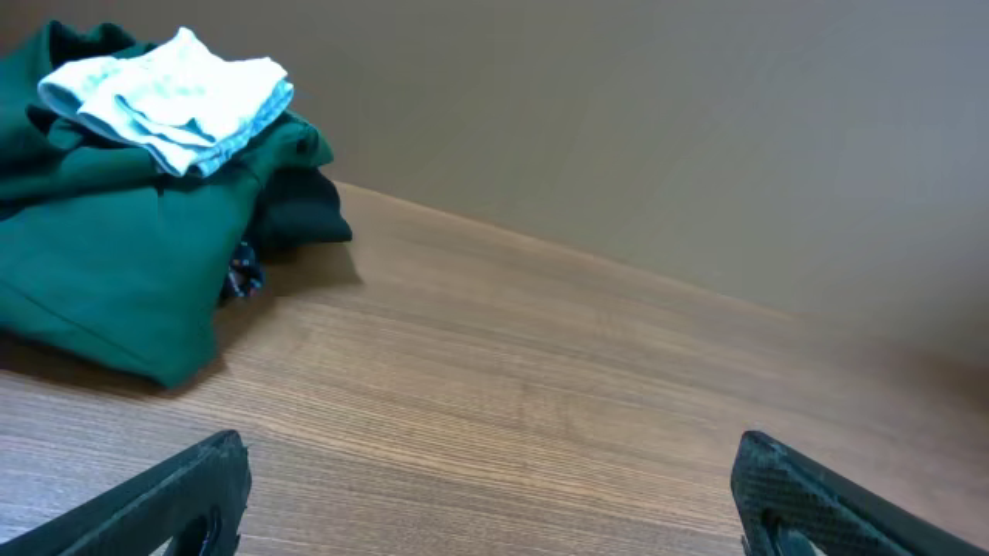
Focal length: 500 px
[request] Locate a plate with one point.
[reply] not in view
